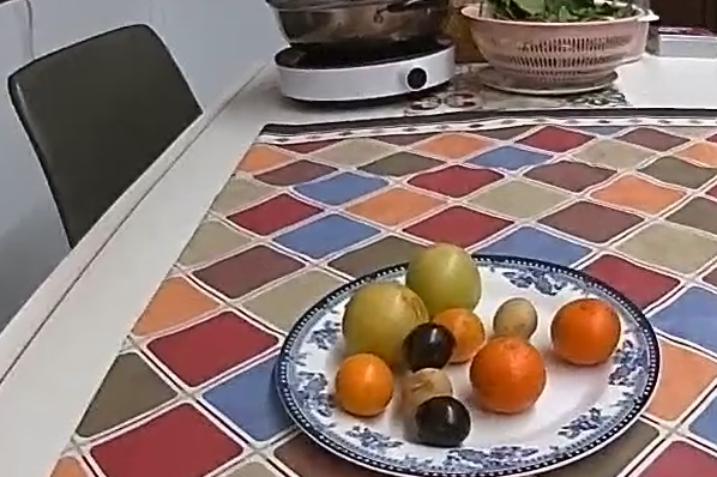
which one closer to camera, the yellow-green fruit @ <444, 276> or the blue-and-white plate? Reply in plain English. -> Of the yellow-green fruit @ <444, 276> and the blue-and-white plate, the camera is closer to the blue-and-white plate.
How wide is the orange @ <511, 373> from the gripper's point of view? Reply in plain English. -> Width-wise, the orange @ <511, 373> comes in at 3.9 cm.
